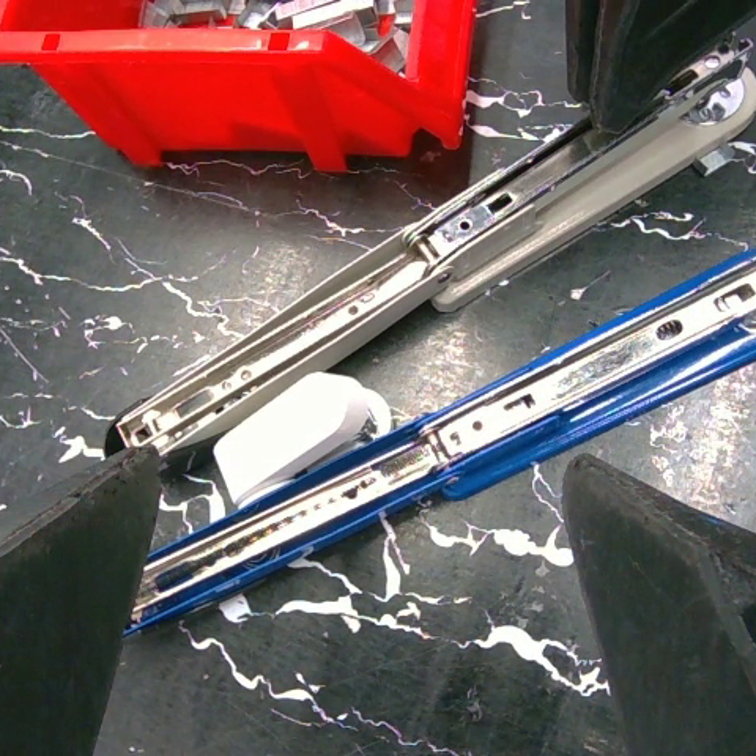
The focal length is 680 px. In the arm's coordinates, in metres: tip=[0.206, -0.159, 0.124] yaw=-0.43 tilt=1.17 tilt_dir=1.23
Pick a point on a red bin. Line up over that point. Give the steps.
Red bin: at (170, 87)
Going straight down, the gripper lands at: (418, 513)
Offset right in the picture: about -0.086 m
Offset up in the picture: about 0.157 m
Picture right, in the arm's axes = (cos(yaw), sin(yaw)) = (cos(-0.43), sin(-0.43)) = (0.909, -0.417)
Picture up, in the arm's axes = (-sin(yaw), cos(yaw)) = (0.417, 0.909)
Move = offset right * picture right + offset up * picture up = -0.086 * (0.909, -0.417) + 0.157 * (0.417, 0.909) = (-0.013, 0.179) m
Goal = tip + move = (0.206, -0.159) + (-0.013, 0.179) = (0.193, 0.020) m
Length of the move = sqrt((-0.013)^2 + 0.179^2) = 0.179 m
Lined up already (within 0.02 m)? 0.179 >= 0.02, so no
